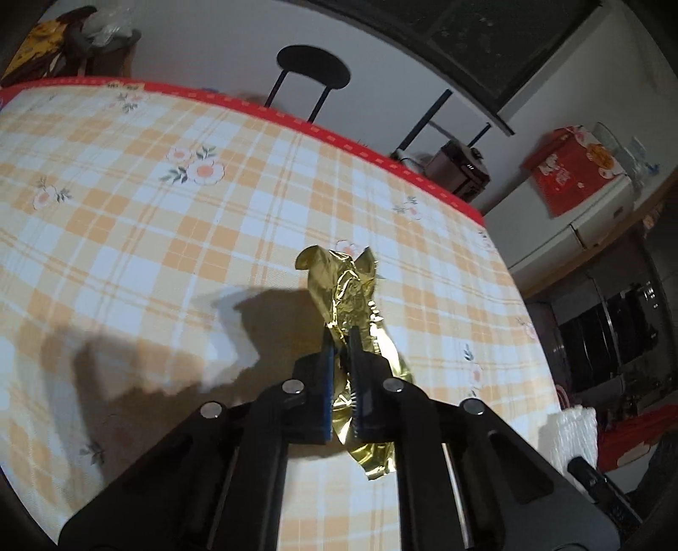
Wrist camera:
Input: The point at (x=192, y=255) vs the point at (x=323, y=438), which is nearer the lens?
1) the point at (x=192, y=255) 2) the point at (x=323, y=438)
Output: 2)
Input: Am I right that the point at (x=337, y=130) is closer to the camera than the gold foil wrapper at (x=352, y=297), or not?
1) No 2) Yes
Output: 1)
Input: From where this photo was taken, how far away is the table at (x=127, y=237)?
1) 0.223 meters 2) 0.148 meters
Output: 2)
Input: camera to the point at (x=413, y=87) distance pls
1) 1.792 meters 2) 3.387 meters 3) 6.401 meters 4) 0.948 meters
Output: 4)
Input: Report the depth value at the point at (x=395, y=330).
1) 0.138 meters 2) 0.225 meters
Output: 2)
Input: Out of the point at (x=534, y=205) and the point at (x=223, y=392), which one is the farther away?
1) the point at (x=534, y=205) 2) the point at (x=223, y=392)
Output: 1)
